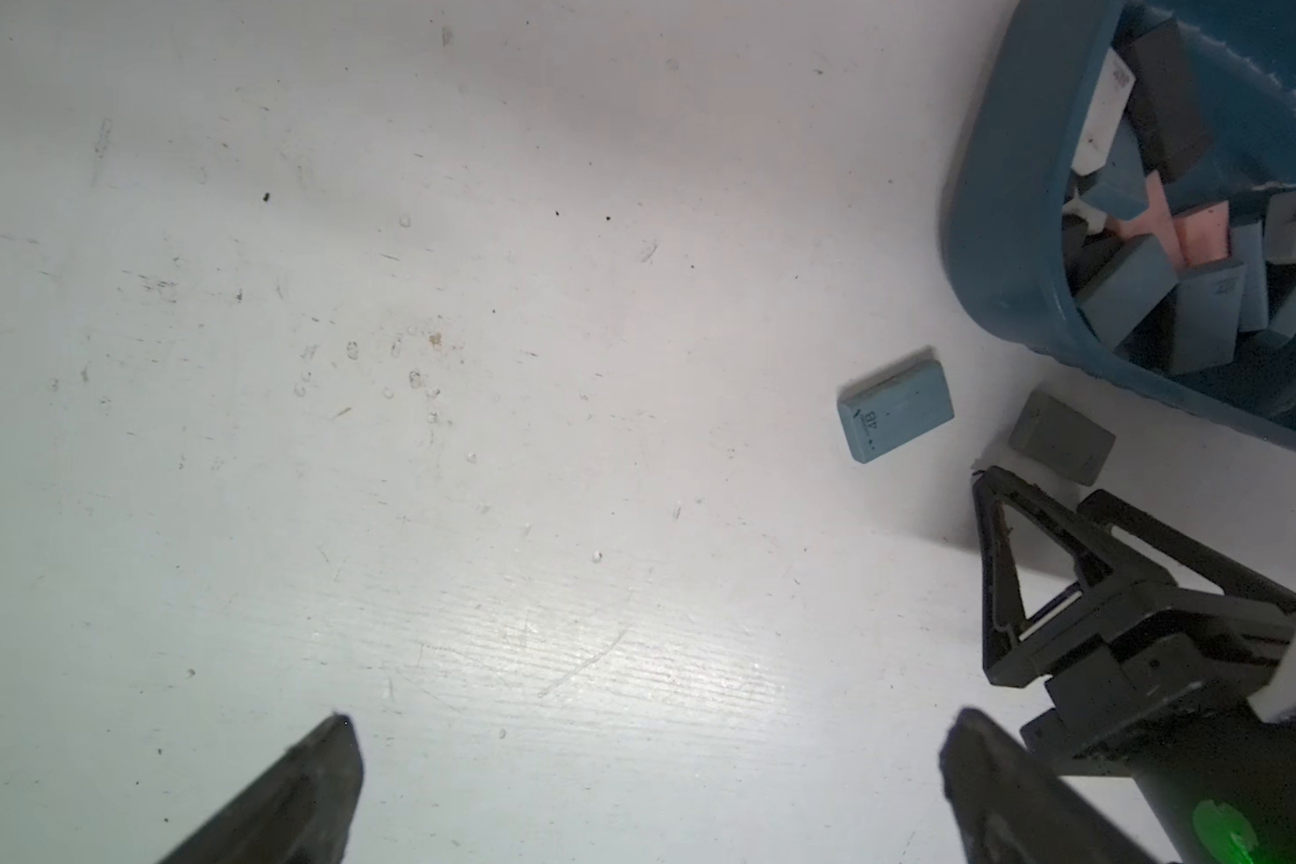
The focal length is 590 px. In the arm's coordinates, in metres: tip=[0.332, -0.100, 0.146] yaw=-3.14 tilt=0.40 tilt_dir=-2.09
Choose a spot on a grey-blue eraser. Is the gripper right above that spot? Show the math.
Grey-blue eraser: pixel (1213, 287)
Going straight down, the gripper lands at: (584, 502)
Error right in the image ≈ 0.259 m
Error up in the image ≈ 0.078 m
Image right, in the arm's axes = (cos(yaw), sin(yaw)) = (cos(-3.14), sin(-3.14)) = (-1.000, -0.002)
Image up, in the arm's axes = (-sin(yaw), cos(yaw)) = (0.002, -1.000)
Move = error right × image right + error up × image up = 0.259 × (-1.000, -0.002) + 0.078 × (0.002, -1.000) = (-0.259, -0.079) m
New position = tip + move = (0.332, -0.100) + (-0.259, -0.079) = (0.073, -0.179) m
Distance to move = √((-0.259)² + (-0.079)²) = 0.271 m
Lined up (within 0.02 m)? 0.271 ≥ 0.02, so no
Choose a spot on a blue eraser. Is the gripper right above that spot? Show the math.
Blue eraser: pixel (903, 407)
Going straight down, the gripper lands at: (584, 502)
Error right in the image ≈ 0.128 m
Error up in the image ≈ 0.032 m
Image right, in the arm's axes = (cos(yaw), sin(yaw)) = (cos(-3.14), sin(-3.14)) = (-1.000, -0.002)
Image up, in the arm's axes = (-sin(yaw), cos(yaw)) = (0.002, -1.000)
Move = error right × image right + error up × image up = 0.128 × (-1.000, -0.002) + 0.032 × (0.002, -1.000) = (-0.128, -0.032) m
New position = tip + move = (0.332, -0.100) + (-0.128, -0.032) = (0.204, -0.132) m
Distance to move = √((-0.128)² + (-0.032)²) = 0.132 m
Lined up (within 0.02 m)? 0.132 ≥ 0.02, so no
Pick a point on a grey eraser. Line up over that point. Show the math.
Grey eraser: pixel (1055, 436)
Going straight down, the gripper lands at: (584, 502)
Error right in the image ≈ 0.205 m
Error up in the image ≈ 0.018 m
Image right, in the arm's axes = (cos(yaw), sin(yaw)) = (cos(-3.14), sin(-3.14)) = (-1.000, -0.002)
Image up, in the arm's axes = (-sin(yaw), cos(yaw)) = (0.002, -1.000)
Move = error right × image right + error up × image up = 0.205 × (-1.000, -0.002) + 0.018 × (0.002, -1.000) = (-0.205, -0.018) m
New position = tip + move = (0.332, -0.100) + (-0.205, -0.018) = (0.127, -0.118) m
Distance to move = √((-0.205)² + (-0.018)²) = 0.206 m
Lined up before moving (within 0.02 m)? 0.206 ≥ 0.02, so no
